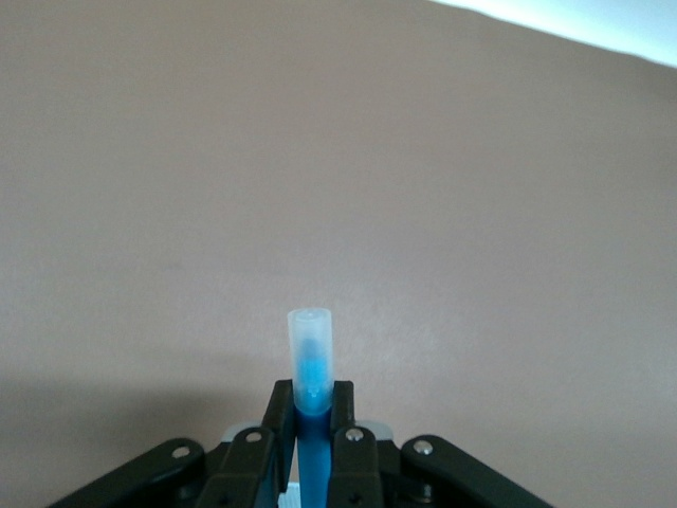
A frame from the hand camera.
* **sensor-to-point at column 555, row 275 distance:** 35.0 cm.
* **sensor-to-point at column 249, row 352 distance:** 28.7 cm.
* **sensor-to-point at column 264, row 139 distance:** 32.9 cm.
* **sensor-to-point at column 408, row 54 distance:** 37.7 cm.
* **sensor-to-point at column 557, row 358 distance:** 33.1 cm.
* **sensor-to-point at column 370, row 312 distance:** 31.1 cm.
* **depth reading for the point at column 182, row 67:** 33.1 cm.
